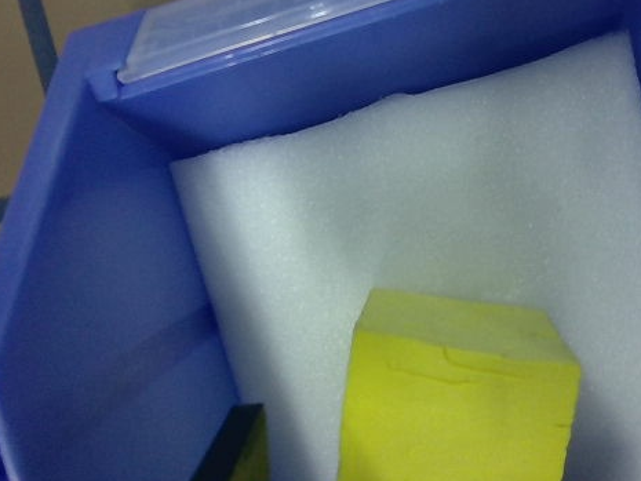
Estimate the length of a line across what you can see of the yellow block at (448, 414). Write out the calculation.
Real span ≈ 6.0 cm
Edges: (344, 401), (570, 430)
Span in the image = √((570 - 344)² + (430 - 401)²) = 228 px
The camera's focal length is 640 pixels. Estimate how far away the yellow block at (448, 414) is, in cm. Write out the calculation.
Depth = focal length × real span / span in the image = 640 × 6.0 / 228 = 16.8 cm
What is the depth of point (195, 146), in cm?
22.9
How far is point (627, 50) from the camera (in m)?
0.222
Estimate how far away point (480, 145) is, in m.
0.226
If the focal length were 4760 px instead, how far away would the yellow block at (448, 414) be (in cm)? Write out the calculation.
Depth = focal length × real span / span in the image = 4760 × 6.0 / 228 = 125.3 cm
